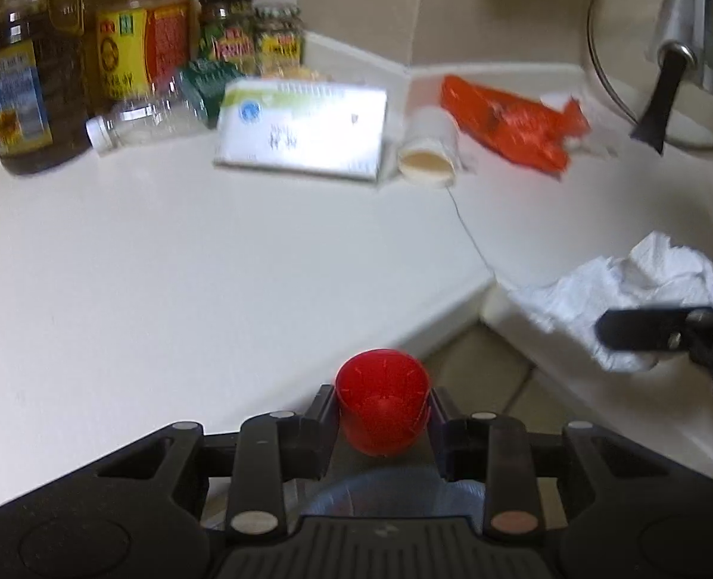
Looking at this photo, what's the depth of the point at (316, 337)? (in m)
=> Approximately 0.229 m.
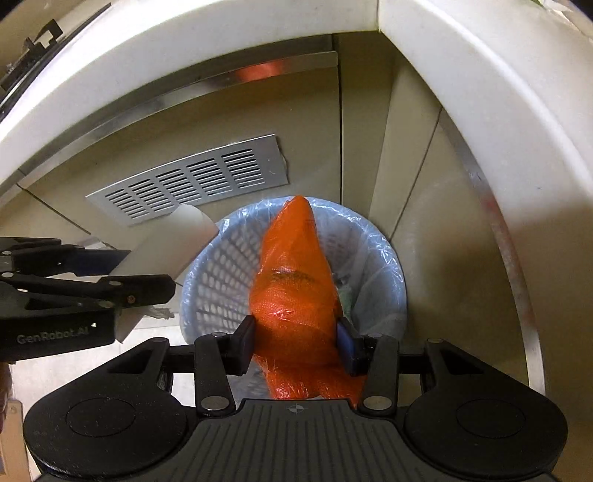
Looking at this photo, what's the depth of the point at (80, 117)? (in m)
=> Approximately 0.137 m.
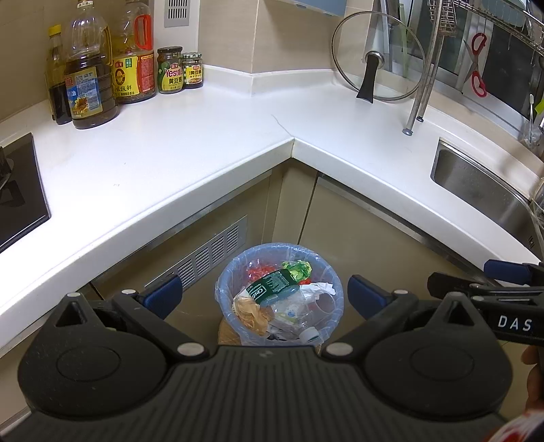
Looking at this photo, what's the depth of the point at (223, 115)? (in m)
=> Approximately 0.471 m.
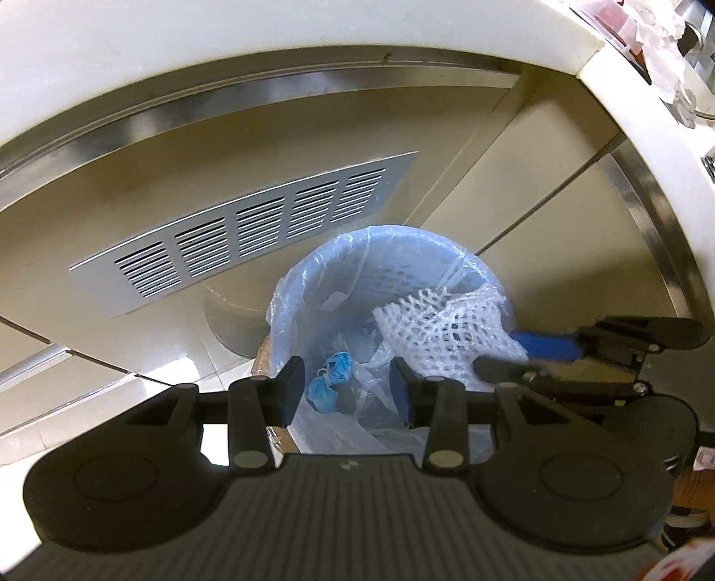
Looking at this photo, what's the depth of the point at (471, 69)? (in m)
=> Approximately 0.148 m.
